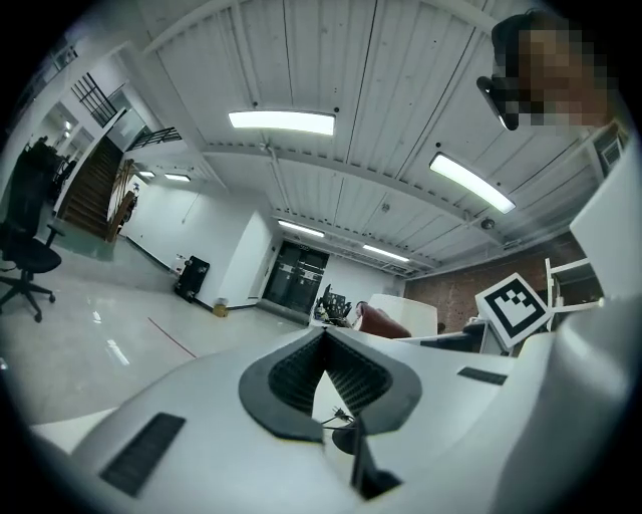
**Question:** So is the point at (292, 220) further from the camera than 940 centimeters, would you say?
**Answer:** No.

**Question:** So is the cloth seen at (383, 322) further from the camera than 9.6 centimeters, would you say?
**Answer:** Yes.

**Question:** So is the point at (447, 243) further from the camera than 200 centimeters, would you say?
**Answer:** Yes.

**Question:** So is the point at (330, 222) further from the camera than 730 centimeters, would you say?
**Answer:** No.

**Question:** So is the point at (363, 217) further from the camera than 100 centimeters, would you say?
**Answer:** Yes.

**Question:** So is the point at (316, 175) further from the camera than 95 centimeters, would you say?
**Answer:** Yes.

